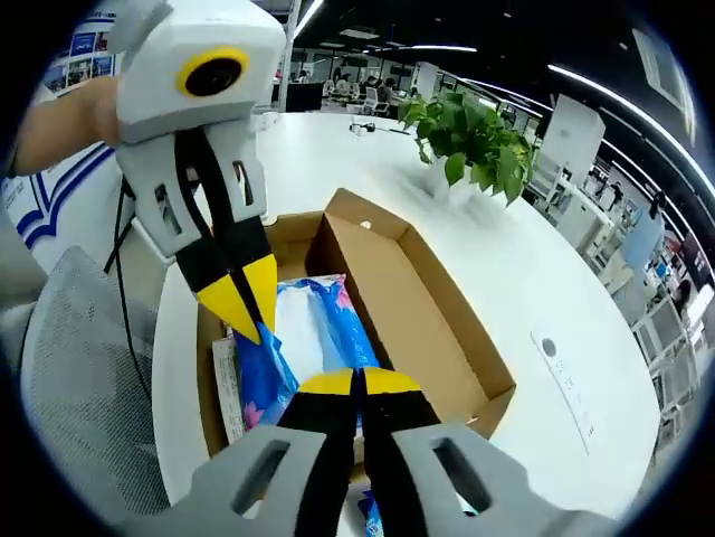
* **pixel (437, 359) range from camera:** 9 in
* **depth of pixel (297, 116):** 46 in
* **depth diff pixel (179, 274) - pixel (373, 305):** 3 in
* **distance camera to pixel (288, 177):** 22 in
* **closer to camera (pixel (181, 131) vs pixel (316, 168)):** Pixel (181, 131)
